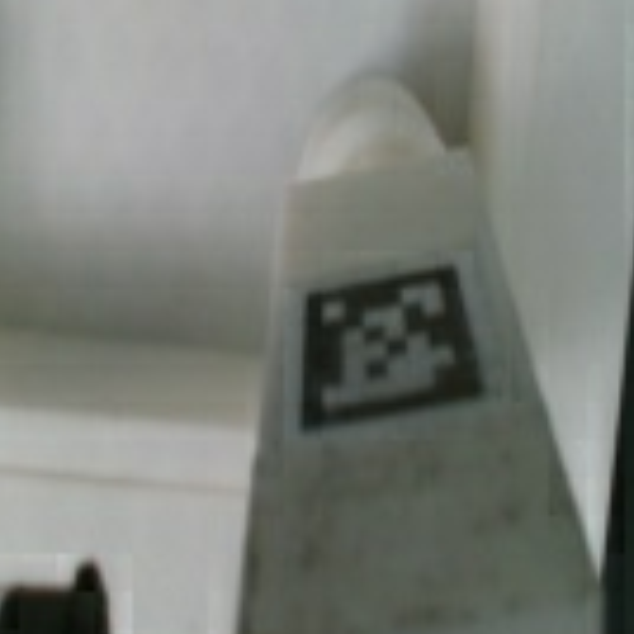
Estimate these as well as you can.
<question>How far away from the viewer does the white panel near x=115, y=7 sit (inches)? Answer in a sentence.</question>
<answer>Looking through the camera, the white panel near x=115, y=7 is about 5.9 in away.</answer>
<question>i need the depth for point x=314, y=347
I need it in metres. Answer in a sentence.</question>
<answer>The camera sees point x=314, y=347 at a depth of 0.086 m.</answer>
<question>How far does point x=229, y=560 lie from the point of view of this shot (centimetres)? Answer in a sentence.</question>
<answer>Looking through the camera, point x=229, y=560 is about 13.8 cm away.</answer>
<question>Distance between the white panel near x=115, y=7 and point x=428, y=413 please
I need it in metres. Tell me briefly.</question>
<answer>Straight-line distance, the white panel near x=115, y=7 to point x=428, y=413: 0.098 m.</answer>
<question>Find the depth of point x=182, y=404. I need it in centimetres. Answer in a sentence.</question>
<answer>In this image, the depth of point x=182, y=404 is roughly 14.1 cm.</answer>
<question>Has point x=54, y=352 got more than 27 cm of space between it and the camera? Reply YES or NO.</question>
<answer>NO</answer>
